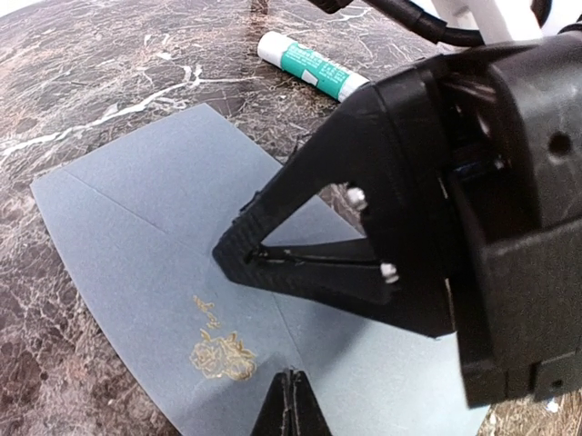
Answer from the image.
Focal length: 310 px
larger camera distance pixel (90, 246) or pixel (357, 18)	pixel (357, 18)
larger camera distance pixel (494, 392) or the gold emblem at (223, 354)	gold emblem at (223, 354)
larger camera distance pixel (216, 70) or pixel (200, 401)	pixel (216, 70)
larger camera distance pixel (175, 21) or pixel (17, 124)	pixel (175, 21)
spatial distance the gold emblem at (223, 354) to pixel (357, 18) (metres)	0.419
